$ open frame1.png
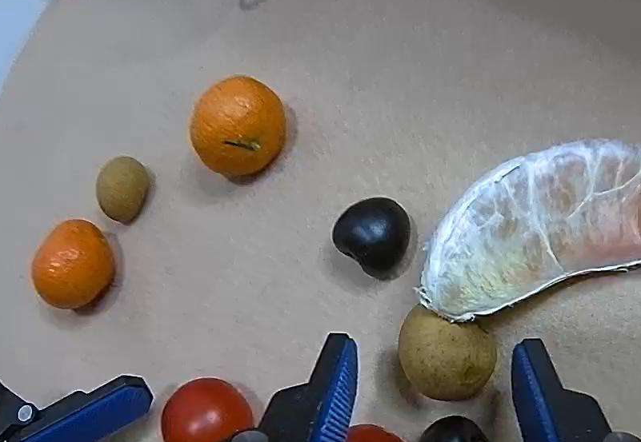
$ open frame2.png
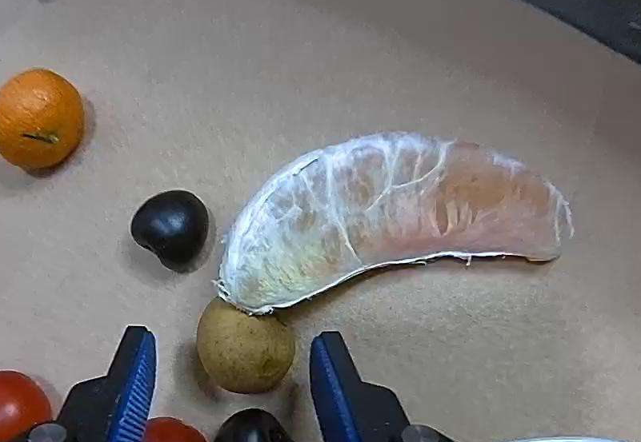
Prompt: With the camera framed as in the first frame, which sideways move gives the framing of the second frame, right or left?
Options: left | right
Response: right

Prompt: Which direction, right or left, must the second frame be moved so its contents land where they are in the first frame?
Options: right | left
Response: right

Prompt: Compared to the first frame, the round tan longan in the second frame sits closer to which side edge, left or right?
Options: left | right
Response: left

